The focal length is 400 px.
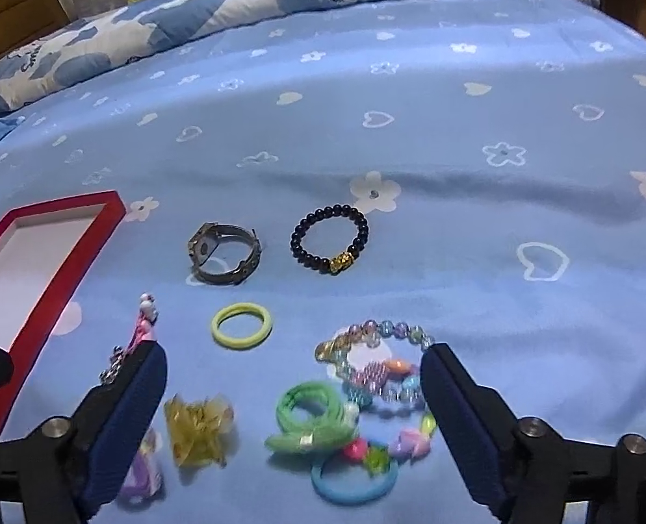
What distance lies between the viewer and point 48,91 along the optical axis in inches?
38.03

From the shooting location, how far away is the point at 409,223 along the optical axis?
0.982 ft

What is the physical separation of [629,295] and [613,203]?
95 millimetres

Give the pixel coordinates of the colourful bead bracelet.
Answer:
(374,366)

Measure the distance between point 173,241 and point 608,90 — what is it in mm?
537

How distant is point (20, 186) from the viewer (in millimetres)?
548

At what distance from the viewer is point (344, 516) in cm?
16.0

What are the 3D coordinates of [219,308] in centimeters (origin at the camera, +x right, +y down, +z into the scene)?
(-7.3, 3.4, 27.6)

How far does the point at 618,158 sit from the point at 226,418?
15.08 inches

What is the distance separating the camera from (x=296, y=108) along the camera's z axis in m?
0.477

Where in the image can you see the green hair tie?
(312, 415)

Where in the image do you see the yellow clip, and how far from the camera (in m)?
(199, 421), 0.192 m

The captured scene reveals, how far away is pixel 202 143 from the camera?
0.464 meters

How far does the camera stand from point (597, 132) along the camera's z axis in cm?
32.4

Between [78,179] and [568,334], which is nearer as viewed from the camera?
[568,334]

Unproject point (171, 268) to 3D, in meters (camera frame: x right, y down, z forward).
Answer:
(-0.127, 0.006, 0.319)

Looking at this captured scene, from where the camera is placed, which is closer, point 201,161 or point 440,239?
point 440,239

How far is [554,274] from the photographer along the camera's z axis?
229 millimetres

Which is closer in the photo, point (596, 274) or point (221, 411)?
point (221, 411)
